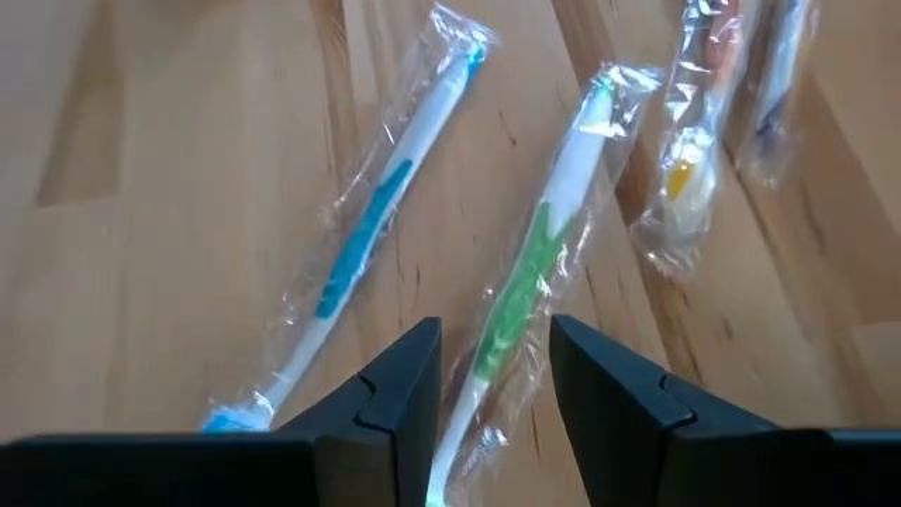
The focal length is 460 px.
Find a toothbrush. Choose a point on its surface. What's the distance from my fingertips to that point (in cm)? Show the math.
Where the fingertips would meet: pixel (503, 330), depth: about 10.9 cm
Toothbrush: pixel (568, 185), depth: about 15.9 cm
Ahead = object depth - fingertip depth = 15.9 - 10.9 = 5.0 cm
Right of the fingertips: about 2.7 cm
Down from the fingertips: about -4.2 cm
Distance = sqrt(ahead^2 + right^2 + down^2) = sqrt(5.0^2 + 2.7^2 + (-4.2)^2) = 7.1 cm
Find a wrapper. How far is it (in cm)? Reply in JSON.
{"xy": [455, 42], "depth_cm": 18.5}
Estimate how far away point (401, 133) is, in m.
0.173
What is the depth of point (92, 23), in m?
0.199
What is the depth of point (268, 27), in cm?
19.3
